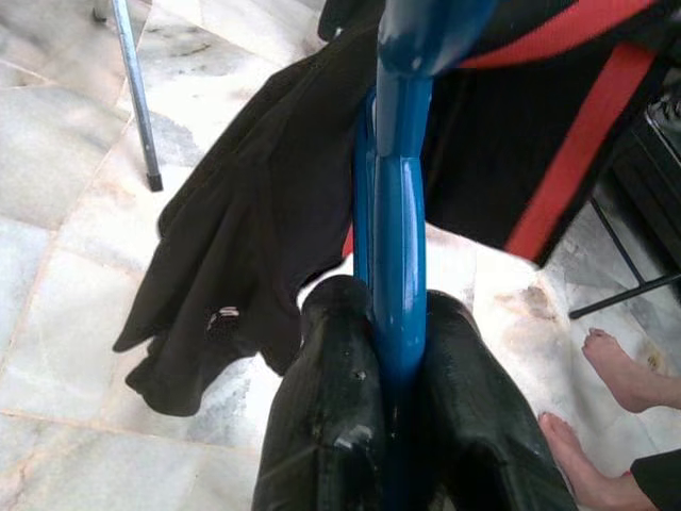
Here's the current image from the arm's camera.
viewer distance to the surface at column 87, row 292 ... 71 centimetres
distance between the surface at column 111, row 180 and the surface at column 47, row 142 ... 13 centimetres
nearer of the surface at column 111, row 180 and the surface at column 356, row 280 ... the surface at column 356, row 280
the surface at column 356, row 280 distance from the surface at column 210, row 430 ... 71 centimetres
farther from lens, the surface at column 38, row 409 or the surface at column 518, row 294 ... the surface at column 518, row 294
depth at the surface at column 47, row 142 ... 79 centimetres
